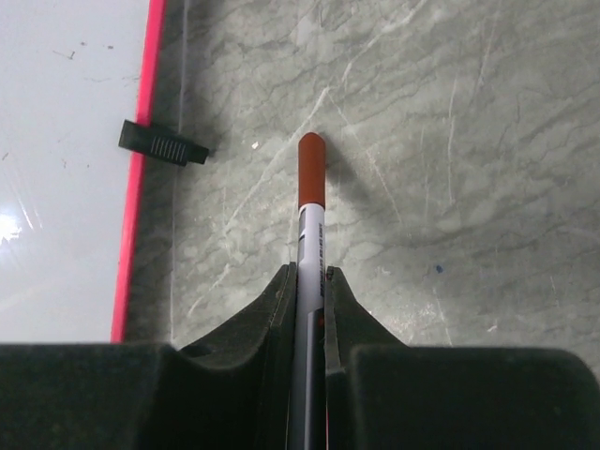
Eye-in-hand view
Query: Could you tell me how far apart the spot at (584,284) and the marker located at (309,178) really are?
Result: 0.116 m
Query: is the spot at (69,22) nearer to camera compared to the spot at (566,232)
Result: no
Query: Give me the depth of the marker located at (309,178).
Result: 0.169 m
Query: Depth to the spot at (292,68), please.
Result: 0.191 m
Query: What's the spatial distance between the spot at (292,68) and the spot at (125,189)?
Result: 0.101 m
Query: What is the depth value of the spot at (212,409)?
Result: 0.049 m
Query: How far are the spot at (5,313) and the spot at (69,22) from each other?
Result: 0.151 m
Query: How much further from the lens than the spot at (584,284) is the spot at (5,313)?
Result: 0.074 m
